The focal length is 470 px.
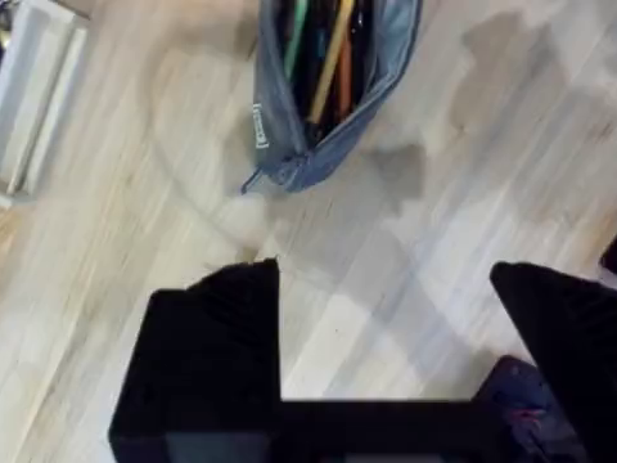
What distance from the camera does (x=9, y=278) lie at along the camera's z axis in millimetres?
466

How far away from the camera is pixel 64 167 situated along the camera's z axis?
1.455 feet

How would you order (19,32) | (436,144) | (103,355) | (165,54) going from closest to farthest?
(19,32)
(165,54)
(436,144)
(103,355)

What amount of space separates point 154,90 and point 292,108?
0.160 metres

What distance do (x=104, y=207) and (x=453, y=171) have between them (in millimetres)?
346

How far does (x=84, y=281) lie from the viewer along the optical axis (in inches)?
18.60

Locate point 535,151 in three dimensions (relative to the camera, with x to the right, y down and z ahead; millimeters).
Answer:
(219, -78, 470)

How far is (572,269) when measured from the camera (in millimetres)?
501

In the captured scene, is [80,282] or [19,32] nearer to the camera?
[19,32]

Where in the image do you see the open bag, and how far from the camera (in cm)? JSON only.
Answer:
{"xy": [329, 90], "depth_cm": 40.6}

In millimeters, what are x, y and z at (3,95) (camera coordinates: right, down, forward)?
(-262, -116, 387)

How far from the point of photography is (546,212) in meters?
0.485

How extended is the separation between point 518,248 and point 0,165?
0.516 metres

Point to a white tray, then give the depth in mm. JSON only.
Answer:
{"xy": [27, 104], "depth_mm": 417}

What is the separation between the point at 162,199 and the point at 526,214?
364 millimetres

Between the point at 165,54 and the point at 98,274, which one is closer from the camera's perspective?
the point at 165,54

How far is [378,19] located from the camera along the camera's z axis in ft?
1.243

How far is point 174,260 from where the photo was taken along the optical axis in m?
0.473

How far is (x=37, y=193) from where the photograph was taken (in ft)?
1.469
